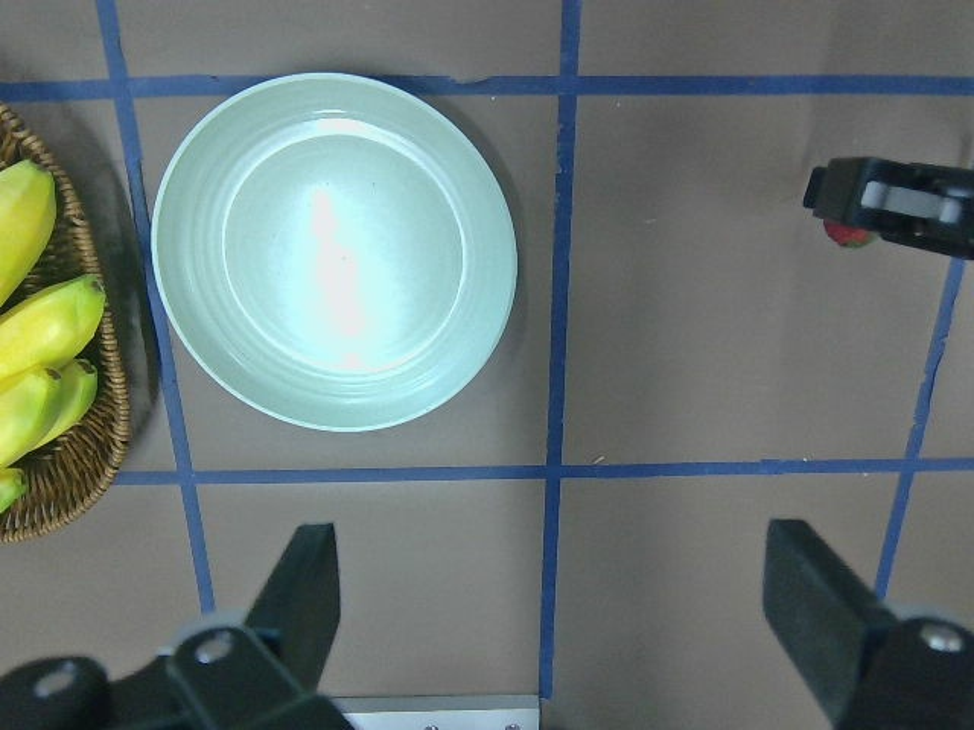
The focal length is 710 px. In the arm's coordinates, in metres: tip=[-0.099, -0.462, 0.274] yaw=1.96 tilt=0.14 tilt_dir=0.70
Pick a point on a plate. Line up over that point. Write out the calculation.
Plate: at (337, 251)
Going straight down, the gripper lands at: (508, 278)
Gap right in the image ≈ -0.096 m
Gap up in the image ≈ 0.016 m
Image right, in the arm's axes = (cos(yaw), sin(yaw)) = (cos(1.96), sin(1.96)) = (-0.379, 0.925)
Image up, in the arm's axes = (-sin(yaw), cos(yaw)) = (-0.925, -0.379)
Move = gap right × image right + gap up × image up = -0.096 × (-0.379, 0.925) + 0.016 × (-0.925, -0.379) = (0.022, -0.095) m
Goal = tip + move = (-0.099, -0.462) + (0.022, -0.095) = (-0.077, -0.557) m
Distance to move = √(0.022² + (-0.095)²) = 0.098 m
Lined up before moving (within 0.02 m)? 0.098 ≥ 0.02, so no
